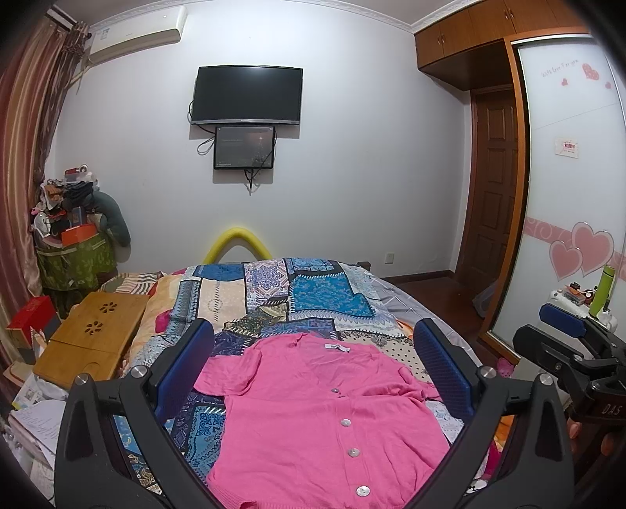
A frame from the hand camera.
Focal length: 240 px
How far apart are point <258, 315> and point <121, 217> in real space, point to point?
The distance is about 54 in.
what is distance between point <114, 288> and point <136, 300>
It comes to 10 in.
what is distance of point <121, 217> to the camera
It's about 50 in away.
